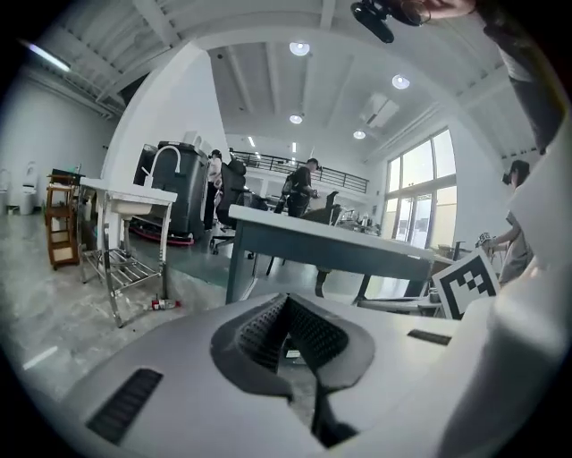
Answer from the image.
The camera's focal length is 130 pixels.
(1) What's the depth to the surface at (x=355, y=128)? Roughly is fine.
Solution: It's roughly 499 cm from the lens.
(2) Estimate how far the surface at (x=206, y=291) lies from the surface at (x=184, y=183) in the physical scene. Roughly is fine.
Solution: 102 cm or so.
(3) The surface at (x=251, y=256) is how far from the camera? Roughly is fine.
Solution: Somewhere near 140 cm.
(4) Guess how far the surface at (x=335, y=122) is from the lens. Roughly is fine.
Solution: That's 508 cm.
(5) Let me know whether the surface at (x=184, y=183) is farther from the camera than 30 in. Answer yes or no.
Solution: yes
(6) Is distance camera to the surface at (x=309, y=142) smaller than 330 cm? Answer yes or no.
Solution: no
